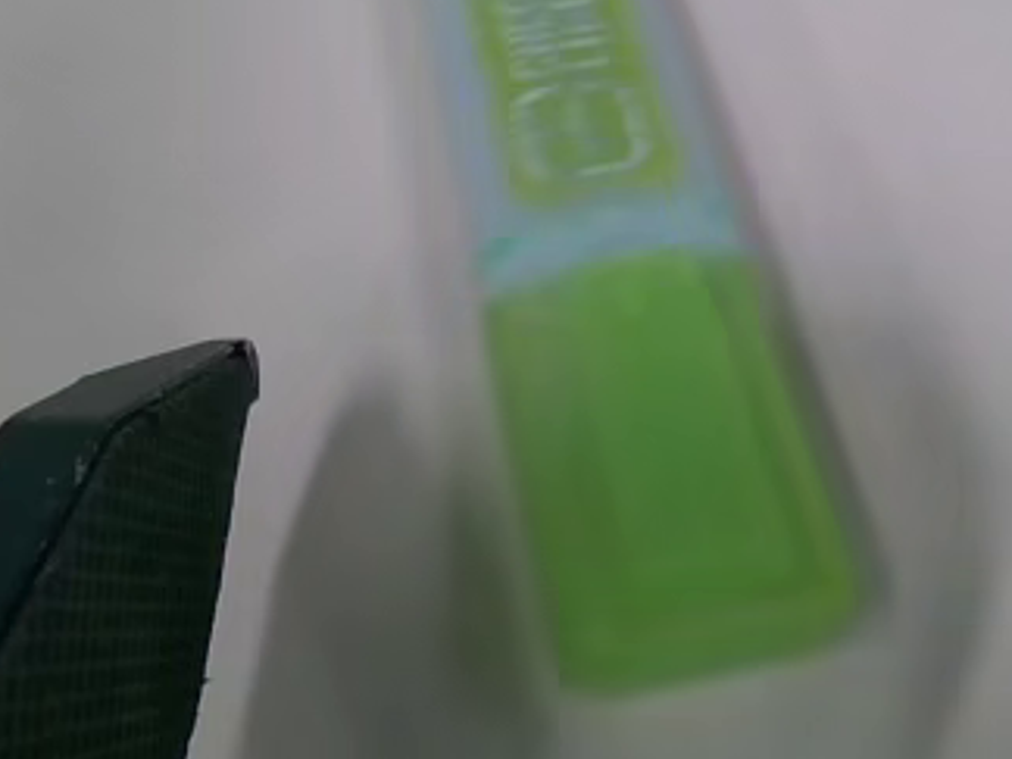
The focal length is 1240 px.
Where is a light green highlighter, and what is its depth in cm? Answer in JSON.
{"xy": [666, 460], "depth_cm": 10.3}
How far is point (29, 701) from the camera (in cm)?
6.1
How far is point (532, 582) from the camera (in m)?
0.110
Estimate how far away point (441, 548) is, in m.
0.111
